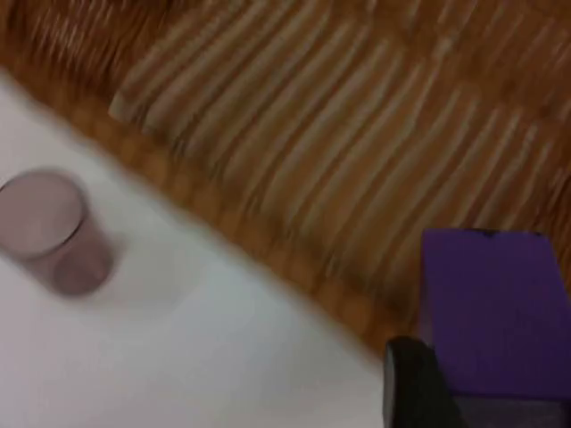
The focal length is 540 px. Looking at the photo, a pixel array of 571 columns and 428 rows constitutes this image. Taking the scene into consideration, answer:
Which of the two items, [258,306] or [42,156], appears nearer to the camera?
[258,306]

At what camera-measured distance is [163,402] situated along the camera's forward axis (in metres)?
0.420

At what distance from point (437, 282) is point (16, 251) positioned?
0.340 m

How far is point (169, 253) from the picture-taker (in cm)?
48.1

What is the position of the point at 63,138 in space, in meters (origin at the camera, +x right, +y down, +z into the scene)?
(-0.216, -0.089, 0.538)

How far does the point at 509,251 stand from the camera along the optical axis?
134mm

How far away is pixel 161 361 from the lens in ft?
1.428

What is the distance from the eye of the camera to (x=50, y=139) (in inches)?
21.13

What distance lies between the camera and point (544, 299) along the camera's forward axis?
0.404 feet

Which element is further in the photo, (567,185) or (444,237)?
(567,185)

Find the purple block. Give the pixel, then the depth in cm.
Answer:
(495,312), 12.1 cm

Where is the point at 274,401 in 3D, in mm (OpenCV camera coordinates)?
(-8, 133, 420)

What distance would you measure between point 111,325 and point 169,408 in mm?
86

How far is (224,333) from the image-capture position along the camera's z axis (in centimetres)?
44.6

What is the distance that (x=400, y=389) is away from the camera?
0.092m

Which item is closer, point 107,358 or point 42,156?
point 107,358

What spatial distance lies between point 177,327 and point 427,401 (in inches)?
15.04

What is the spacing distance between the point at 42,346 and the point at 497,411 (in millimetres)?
408
